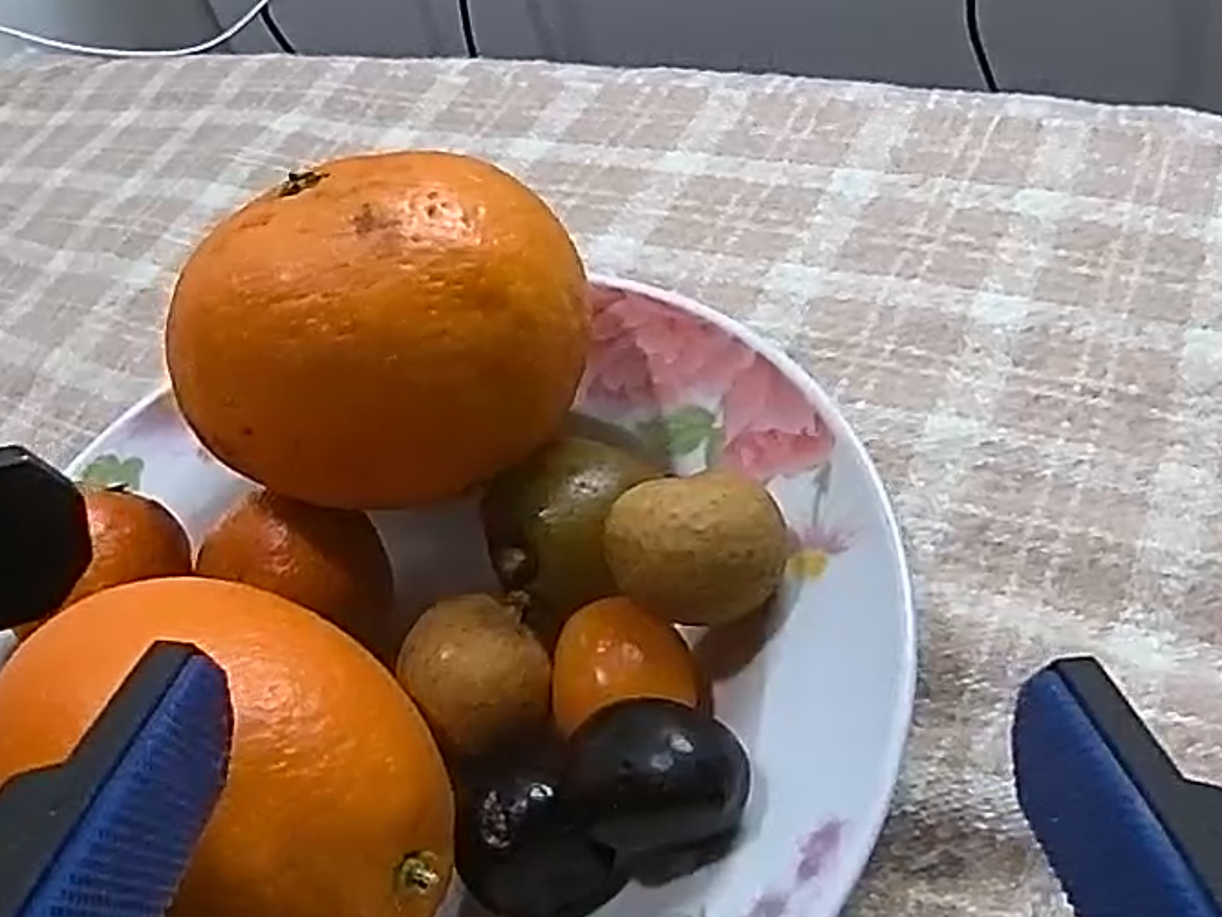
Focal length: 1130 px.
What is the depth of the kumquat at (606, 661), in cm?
18.0
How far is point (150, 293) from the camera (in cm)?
32.3
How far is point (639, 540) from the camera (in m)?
0.170
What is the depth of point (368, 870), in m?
0.134
